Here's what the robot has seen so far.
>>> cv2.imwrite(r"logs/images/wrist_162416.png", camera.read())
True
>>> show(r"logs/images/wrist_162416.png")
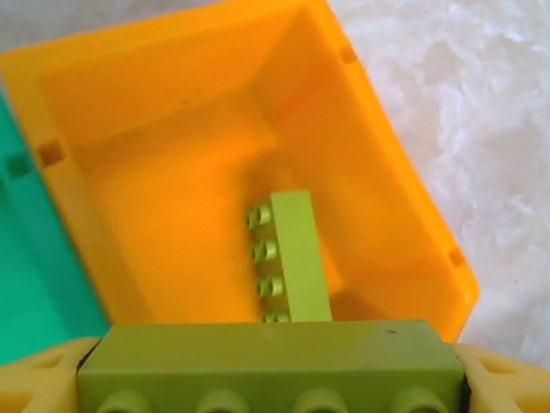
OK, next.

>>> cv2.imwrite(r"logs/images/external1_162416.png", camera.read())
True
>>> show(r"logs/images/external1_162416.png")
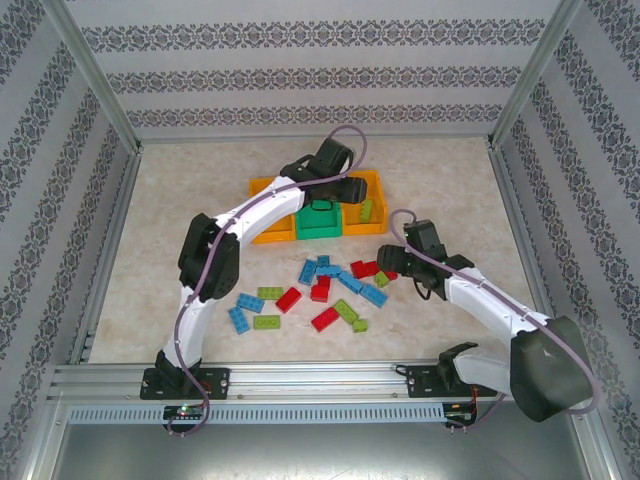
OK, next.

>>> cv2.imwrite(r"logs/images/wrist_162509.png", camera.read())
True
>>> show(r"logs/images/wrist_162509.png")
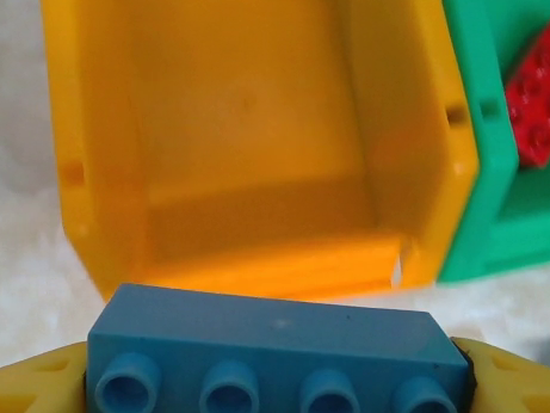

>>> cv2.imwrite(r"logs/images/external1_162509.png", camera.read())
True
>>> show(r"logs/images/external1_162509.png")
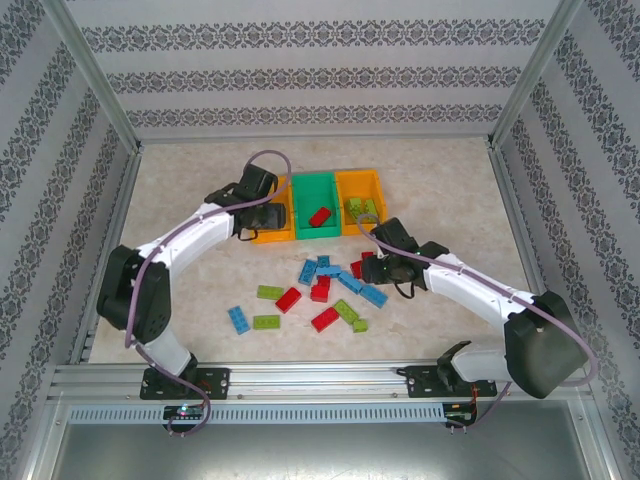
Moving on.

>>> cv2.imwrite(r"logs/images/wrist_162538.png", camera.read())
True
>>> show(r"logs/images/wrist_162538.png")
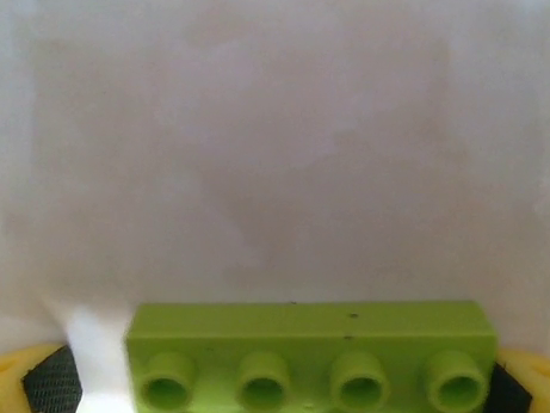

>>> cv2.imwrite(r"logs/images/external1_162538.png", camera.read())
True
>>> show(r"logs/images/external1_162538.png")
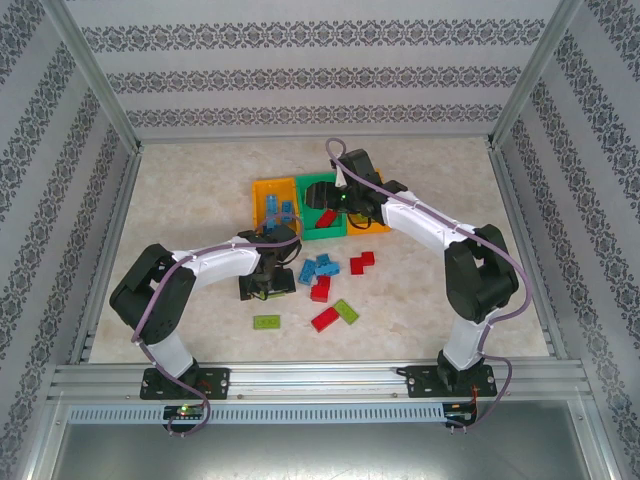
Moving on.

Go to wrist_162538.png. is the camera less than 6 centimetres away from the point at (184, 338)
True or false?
false
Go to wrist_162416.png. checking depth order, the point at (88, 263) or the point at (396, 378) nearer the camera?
That would be the point at (396, 378).
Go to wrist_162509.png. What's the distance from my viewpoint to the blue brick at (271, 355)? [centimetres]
7.5 centimetres from the camera.
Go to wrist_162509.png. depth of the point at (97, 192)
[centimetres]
About 13.5 centimetres from the camera.
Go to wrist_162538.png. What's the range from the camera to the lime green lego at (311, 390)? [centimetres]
8.0 centimetres from the camera.
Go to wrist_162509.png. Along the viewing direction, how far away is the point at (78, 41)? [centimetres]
The depth is 13.3 centimetres.
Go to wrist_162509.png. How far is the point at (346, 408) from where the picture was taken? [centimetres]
7.7 centimetres from the camera.
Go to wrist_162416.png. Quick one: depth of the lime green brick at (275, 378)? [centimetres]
7.4 centimetres from the camera.
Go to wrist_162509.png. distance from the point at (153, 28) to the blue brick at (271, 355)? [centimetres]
The distance is about 17.9 centimetres.
